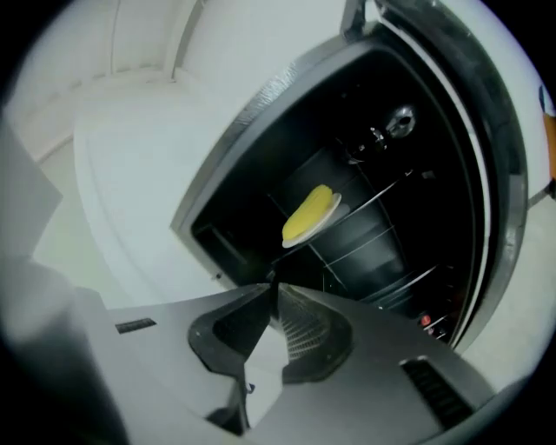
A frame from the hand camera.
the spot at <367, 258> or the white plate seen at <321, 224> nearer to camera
The white plate seen at <321, 224> is closest.
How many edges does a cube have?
Twelve edges
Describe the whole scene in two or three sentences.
A wide, round-edged view looks past a gripper's two jaws into a dark, box-like compartment that resembles an oven. Inside, a long yellow item rests on a white dish. The surroundings outside the compartment are mostly white or pale.
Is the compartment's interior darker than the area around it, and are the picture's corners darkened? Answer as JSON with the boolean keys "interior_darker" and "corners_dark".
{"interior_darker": true, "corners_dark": true}
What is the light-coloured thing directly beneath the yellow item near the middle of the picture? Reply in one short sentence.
It looks like a white plate.
